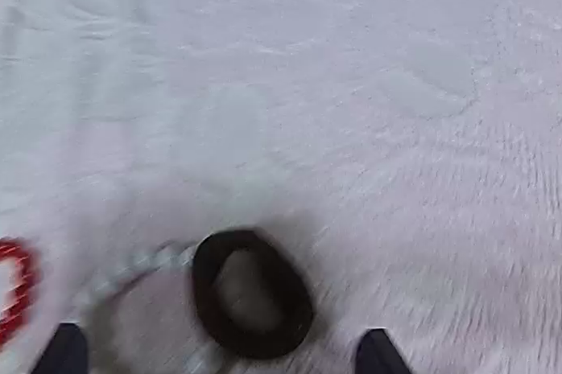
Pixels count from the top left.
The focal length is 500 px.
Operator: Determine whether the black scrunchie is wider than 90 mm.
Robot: No.
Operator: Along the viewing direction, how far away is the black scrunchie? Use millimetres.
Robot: Its depth is about 163 mm.
